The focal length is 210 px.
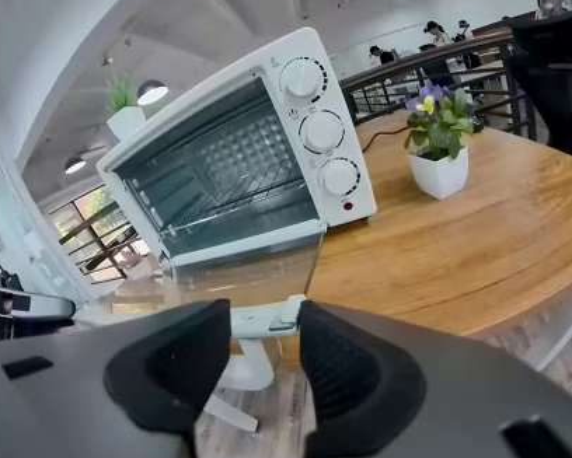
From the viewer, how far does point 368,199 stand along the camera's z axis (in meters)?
0.277

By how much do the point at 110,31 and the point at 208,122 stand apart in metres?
1.727

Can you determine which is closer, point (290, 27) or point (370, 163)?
point (370, 163)

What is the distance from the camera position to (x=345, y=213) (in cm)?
29.4

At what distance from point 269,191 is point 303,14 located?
5971 millimetres

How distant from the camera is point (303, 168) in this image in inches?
10.55

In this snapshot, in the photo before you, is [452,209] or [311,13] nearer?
[452,209]

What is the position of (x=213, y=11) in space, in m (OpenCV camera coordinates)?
(-1.286, -4.039, 2.597)

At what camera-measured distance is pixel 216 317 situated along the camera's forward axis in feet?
0.299

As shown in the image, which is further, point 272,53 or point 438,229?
point 438,229

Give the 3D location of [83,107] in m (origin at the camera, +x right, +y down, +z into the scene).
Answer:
(-3.982, -2.283, 2.656)

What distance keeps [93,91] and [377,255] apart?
16.296ft

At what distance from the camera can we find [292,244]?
0.326m

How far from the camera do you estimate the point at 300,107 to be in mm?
220

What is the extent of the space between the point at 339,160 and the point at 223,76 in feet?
0.581

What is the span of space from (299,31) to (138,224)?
0.418 meters

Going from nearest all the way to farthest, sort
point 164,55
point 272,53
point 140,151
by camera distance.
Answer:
1. point 272,53
2. point 140,151
3. point 164,55

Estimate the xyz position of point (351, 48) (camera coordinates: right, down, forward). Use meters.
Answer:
(1.763, -4.457, 4.118)

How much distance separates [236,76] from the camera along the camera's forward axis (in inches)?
8.11

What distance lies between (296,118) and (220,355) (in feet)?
0.779

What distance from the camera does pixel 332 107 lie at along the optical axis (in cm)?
21.6

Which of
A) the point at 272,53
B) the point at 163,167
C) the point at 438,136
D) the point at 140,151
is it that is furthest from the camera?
the point at 163,167

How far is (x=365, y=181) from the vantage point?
0.864 feet
